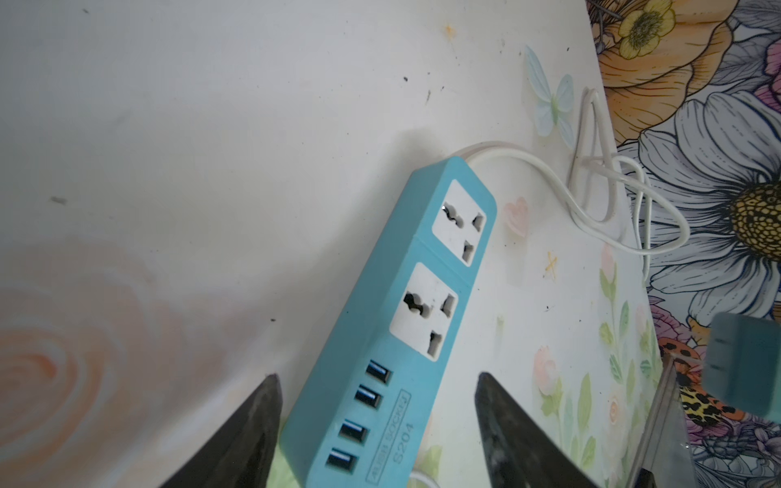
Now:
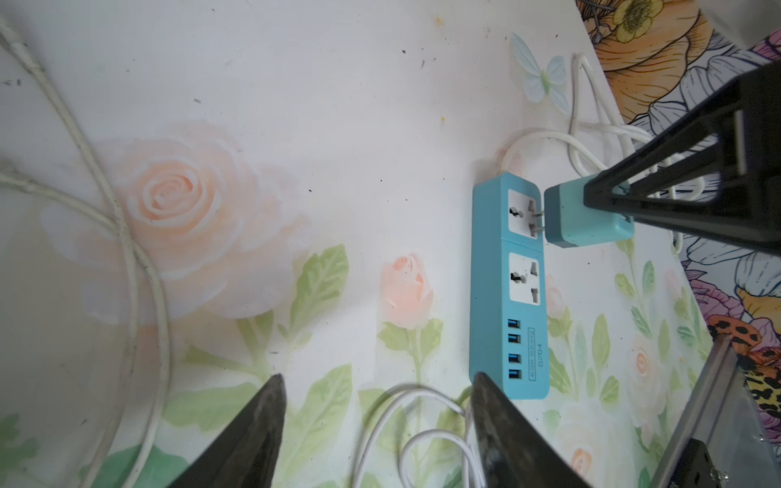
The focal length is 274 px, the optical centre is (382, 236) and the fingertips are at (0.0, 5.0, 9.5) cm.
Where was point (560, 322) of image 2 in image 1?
[553, 397]
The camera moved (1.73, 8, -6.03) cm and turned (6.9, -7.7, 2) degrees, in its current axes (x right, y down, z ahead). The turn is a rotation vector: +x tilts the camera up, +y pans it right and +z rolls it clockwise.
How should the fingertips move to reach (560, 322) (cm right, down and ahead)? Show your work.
Match in image 1: (553, 397)
Lens distortion: small
Corrected for the turn = (553, 397) rotated by (-6.9, 7.7, -2) degrees = (636, 458)
Parallax in y = 458 - 322 = 136 px
Pixels from centre = 458 - 236 = 222 px
Depth = (focal length × move down - pixels from centre × move ahead) / parallax = (274 × 8 - 222 × (-6.03)) / 136 = (2192 - (-1338.66)) / 136 = 3530.66 / 136 = 26.0 cm
Right of the camera ≈ 16.9 cm
Down from the camera ≈ 7.7 cm
Offset = (right, down, depth) - fingertips = (16.9, 7.7, 26.0) - (0.0, 5.0, 9.5) = (16.9, 2.7, 16.5) cm
Is that point where the fingertips would close? no
